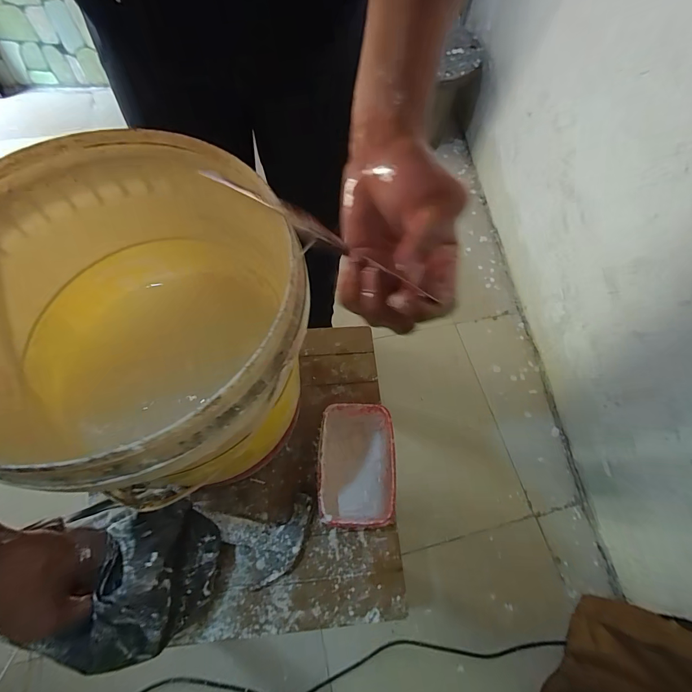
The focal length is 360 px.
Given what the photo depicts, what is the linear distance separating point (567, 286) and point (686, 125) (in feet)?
1.44

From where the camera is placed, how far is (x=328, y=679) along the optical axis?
0.79 meters

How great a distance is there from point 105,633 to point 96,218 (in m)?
0.42

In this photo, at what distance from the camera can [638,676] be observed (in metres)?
0.66

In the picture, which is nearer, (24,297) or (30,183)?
(30,183)

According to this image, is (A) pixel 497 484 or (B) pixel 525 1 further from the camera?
(B) pixel 525 1

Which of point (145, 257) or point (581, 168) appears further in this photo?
point (581, 168)

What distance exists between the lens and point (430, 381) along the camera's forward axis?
1145 millimetres

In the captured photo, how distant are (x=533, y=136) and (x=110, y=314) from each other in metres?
1.30

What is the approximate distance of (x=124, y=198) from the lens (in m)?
0.40

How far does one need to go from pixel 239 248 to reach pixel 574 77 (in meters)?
1.12

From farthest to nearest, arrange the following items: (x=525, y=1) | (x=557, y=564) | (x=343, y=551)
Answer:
(x=525, y=1) > (x=557, y=564) > (x=343, y=551)

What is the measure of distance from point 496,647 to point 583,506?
1.430 feet

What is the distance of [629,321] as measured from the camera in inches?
34.20

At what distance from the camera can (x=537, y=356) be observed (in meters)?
1.21

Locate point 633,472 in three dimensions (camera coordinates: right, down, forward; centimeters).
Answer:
(68.2, 29.9, 86.6)

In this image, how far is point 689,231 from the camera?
0.72m

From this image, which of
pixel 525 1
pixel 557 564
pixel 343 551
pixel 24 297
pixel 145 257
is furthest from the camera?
pixel 525 1

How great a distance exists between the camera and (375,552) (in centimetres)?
52.2

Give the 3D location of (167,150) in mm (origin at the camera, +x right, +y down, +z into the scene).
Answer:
(-177, -194, 362)

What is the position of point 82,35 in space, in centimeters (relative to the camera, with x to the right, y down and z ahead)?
(-112.0, -132.1, 155.2)

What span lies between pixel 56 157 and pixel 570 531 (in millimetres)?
1271

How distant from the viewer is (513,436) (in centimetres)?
109.5
